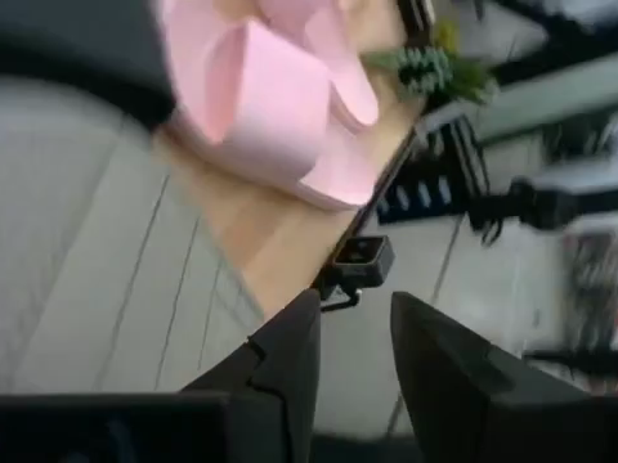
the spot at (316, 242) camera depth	39.3 centimetres
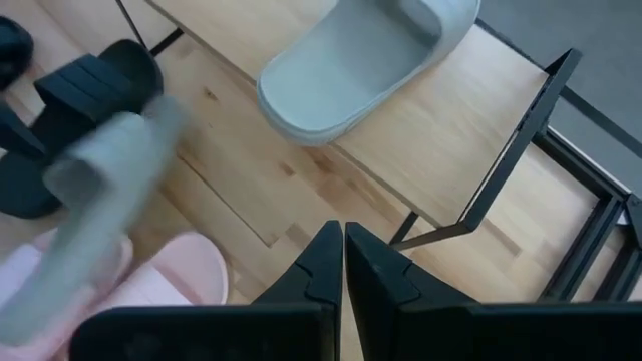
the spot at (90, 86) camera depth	35.5 centimetres
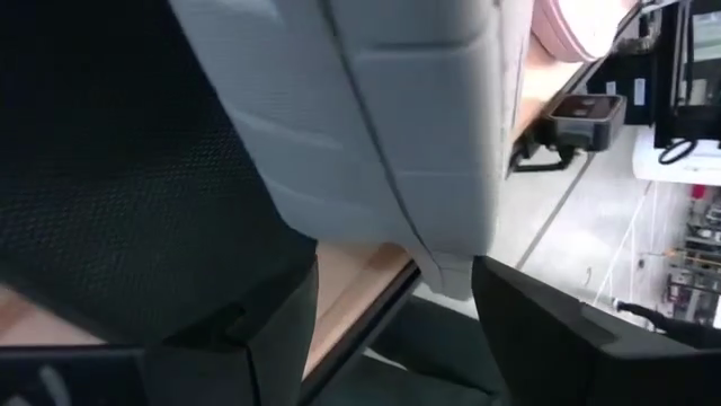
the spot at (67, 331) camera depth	11.1 centimetres
